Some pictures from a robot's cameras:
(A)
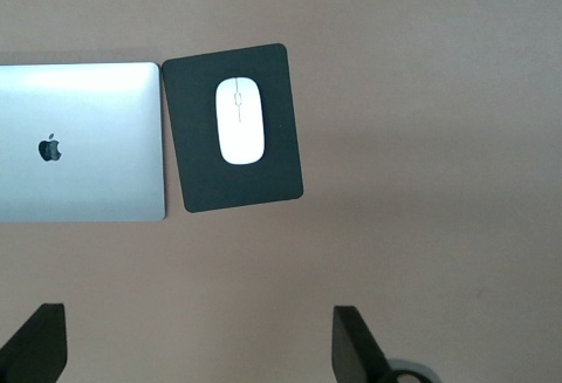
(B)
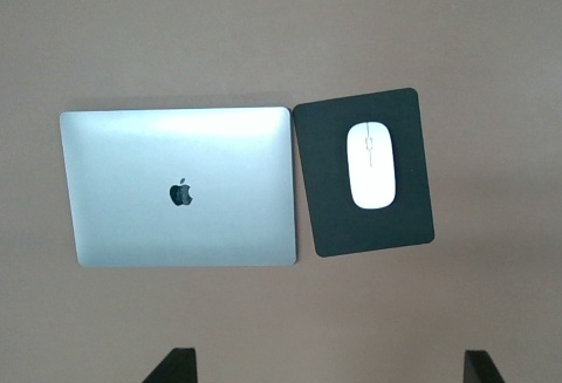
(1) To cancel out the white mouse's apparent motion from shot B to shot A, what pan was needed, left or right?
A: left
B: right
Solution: A: left
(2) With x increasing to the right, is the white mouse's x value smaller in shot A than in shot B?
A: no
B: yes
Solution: B: yes
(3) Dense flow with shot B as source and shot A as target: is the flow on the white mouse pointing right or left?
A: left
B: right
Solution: A: left
